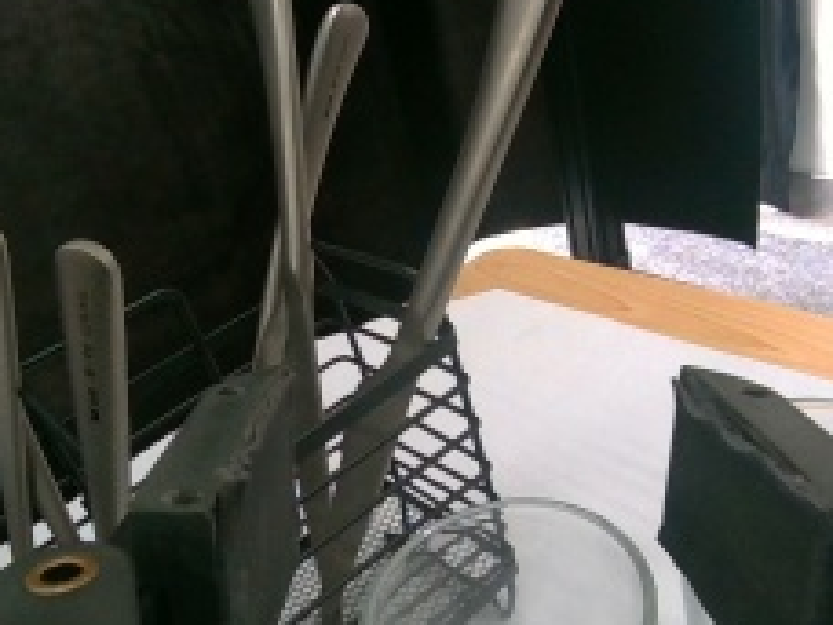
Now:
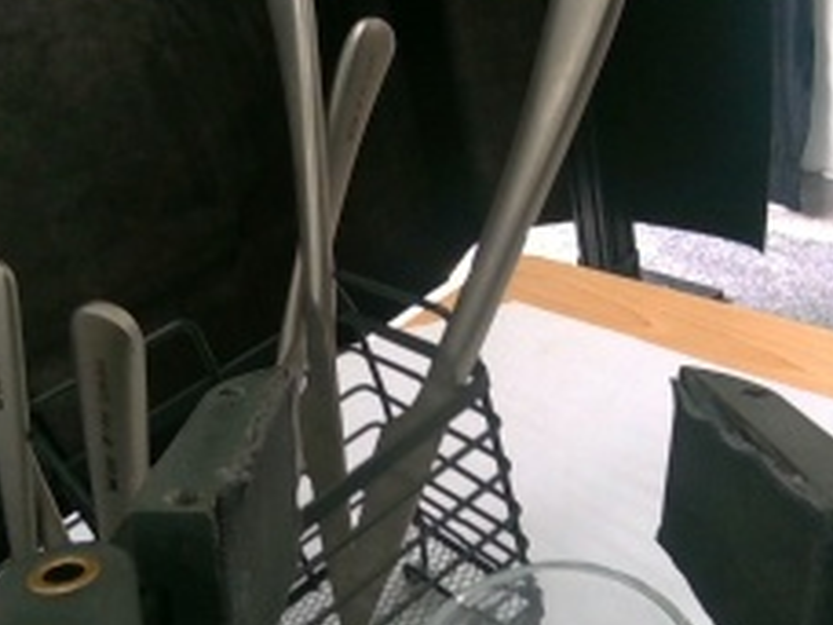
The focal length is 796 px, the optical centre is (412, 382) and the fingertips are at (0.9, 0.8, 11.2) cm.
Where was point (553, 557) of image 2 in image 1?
[525, 517]
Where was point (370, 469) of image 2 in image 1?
[342, 419]
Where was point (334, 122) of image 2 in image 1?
[310, 100]
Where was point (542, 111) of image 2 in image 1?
[498, 78]
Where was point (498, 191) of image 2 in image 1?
[460, 155]
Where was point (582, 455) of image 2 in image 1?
[560, 429]
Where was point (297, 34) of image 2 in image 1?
[273, 15]
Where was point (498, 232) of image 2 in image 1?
[461, 192]
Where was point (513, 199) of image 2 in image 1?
[473, 161]
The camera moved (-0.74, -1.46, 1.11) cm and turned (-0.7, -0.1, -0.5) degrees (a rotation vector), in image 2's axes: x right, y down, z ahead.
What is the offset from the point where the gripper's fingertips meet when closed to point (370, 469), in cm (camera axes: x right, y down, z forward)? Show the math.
Same point in image 1: (342, 419)
Lens distortion: small
Corrected for the turn = (342, 419) rotated by (0.7, 0.1, 0.5) degrees = (343, 409)
Disparity in y = 409 − 469 = -60 px
Pixels from centre = 409 − 382 = 27 px
Depth = (focal length × move down − pixels from centre × move ahead) / disparity = (796 × (-1.46) − 27 × 1.11) / (-60) = (-1162.16 − 29.97) / (-60) = -1192.13 / (-60) = 19.9 cm
Right of the camera = (x − centre x) × depth / focal length = (370 − 412) × 19.9 / 796 = -1.1 cm
Down from the camera = (y − centre y) × depth / focal length = (469 − 382) × 19.9 / 796 = 2.2 cm
Offset = (right, down, depth) − fingertips = (-1.1, 2.2, 19.9) − (0.9, 0.8, 11.2) = (-2.0, 1.4, 8.7) cm
Would closing now pinch that exact spot? no
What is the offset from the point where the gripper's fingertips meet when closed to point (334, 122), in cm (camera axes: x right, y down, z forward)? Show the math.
Same point in image 1: (310, 100)
Lens distortion: small
Corrected for the turn = (310, 100) rotated by (0.7, 0.1, 0.5) degrees = (313, 88)
Disparity in y = 88 − 122 = -34 px
Pixels from centre = 88 − 382 = -294 px
Depth = (focal length × move down − pixels from centre × move ahead) / disparity = (796 × (-1.46) − (-294) × 1.11) / (-34) = (-1162.16 − (-326.34)) / (-34) = -835.82 / (-34) = 24.6 cm
Right of the camera = (x − centre x) × depth / focal length = (334 − 412) × 24.6 / 796 = -2.4 cm
Down from the camera = (y − centre y) × depth / focal length = (122 − 382) × 24.6 / 796 = -8.0 cm
Offset = (right, down, depth) − fingertips = (-2.4, -8.0, 24.6) − (0.9, 0.8, 11.2) = (-3.3, -8.8, 13.4) cm
Would closing now pinch that exact spot? no
